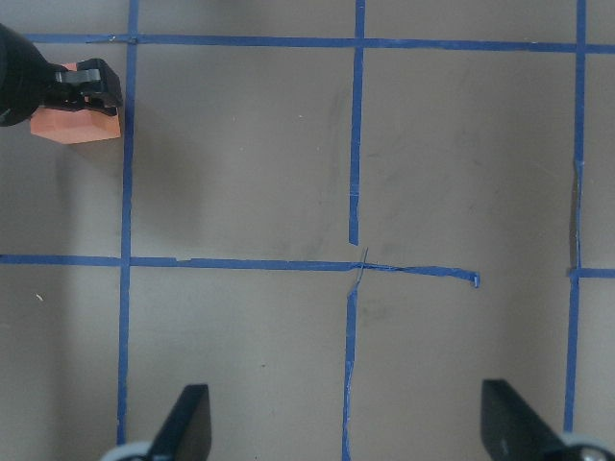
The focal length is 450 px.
> So how far away from us is the point at column 8, row 403 in this picture?
It's 48 cm away.
> What's the spatial distance between the point at column 271, row 181 and the point at column 101, row 89?
My estimate is 18 cm.
> Can you tell me which is farther away, the point at column 162, row 431 or the point at column 181, row 351?
The point at column 181, row 351 is deeper.
> How far from the camera would you say the point at column 197, row 334 is?
Close to 48 cm.
> Tell which is farther away: the point at column 506, row 422 or the point at column 271, row 181.
The point at column 271, row 181 lies farther out.
> What distance is the point at column 101, row 89 from the camera at?
Maybe 37 cm.
> Estimate the real-world distance between the point at column 162, row 431 and the point at column 8, row 403.
Looks like 48 cm.
